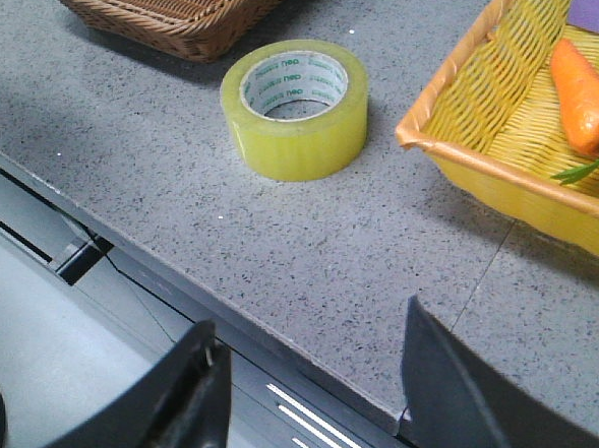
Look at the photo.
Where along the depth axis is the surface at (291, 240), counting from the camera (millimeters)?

Maybe 352 millimeters.

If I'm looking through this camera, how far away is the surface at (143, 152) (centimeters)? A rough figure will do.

I'd estimate 42 centimeters.

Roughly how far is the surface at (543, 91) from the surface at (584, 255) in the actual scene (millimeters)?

My estimate is 145 millimeters.

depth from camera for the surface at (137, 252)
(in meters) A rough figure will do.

I'd say 0.37 meters.

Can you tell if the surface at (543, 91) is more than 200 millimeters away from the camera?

yes

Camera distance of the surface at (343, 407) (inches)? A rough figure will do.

I'd say 13 inches.

